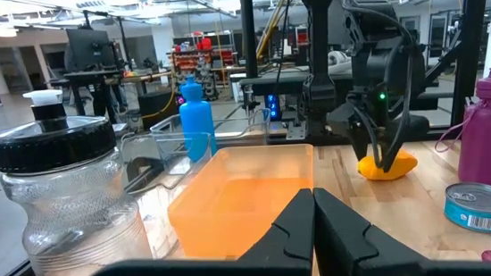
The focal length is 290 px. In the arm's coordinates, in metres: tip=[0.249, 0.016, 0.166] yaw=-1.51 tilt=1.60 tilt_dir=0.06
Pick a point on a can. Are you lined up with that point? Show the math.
Can: at (481, 206)
Spot straight below the gripper: below the picture
Error right in the picture ≈ 0.237 m
Error up in the picture ≈ 0.239 m
Picture right, in the arm's axes = (cos(yaw), sin(yaw)) = (cos(-1.51), sin(-1.51)) = (0.061, -0.998)
Picture up, in the arm's axes = (-sin(yaw), cos(yaw)) = (0.998, 0.061)
Move = error right × picture right + error up × picture up = 0.237 × (0.061, -0.998) + 0.239 × (0.998, 0.061) = (0.253, -0.222) m
New position = tip + move = (0.249, 0.016) + (0.253, -0.222) = (0.502, -0.206) m
Distance to move = √(0.253² + (-0.222)²) = 0.337 m
Lined up (within 0.02 m)? 0.337 ≥ 0.02, so no
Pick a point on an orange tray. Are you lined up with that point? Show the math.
Orange tray: at (221, 221)
Spot straight below the gripper: below the picture
Error right in the picture ≈ -0.098 m
Error up in the picture ≈ 0.201 m
Picture right, in the arm's axes = (cos(yaw), sin(yaw)) = (cos(-1.51), sin(-1.51)) = (0.061, -0.998)
Picture up, in the arm's axes = (-sin(yaw), cos(yaw)) = (0.998, 0.061)
Move = error right × picture right + error up × picture up = -0.098 × (0.061, -0.998) + 0.201 × (0.998, 0.061) = (0.195, 0.110) m
New position = tip + move = (0.249, 0.016) + (0.195, 0.110) = (0.444, 0.126) m
Distance to move = √(0.195² + 0.110²) = 0.224 m
Lined up (within 0.02 m)? 0.224 ≥ 0.02, so no
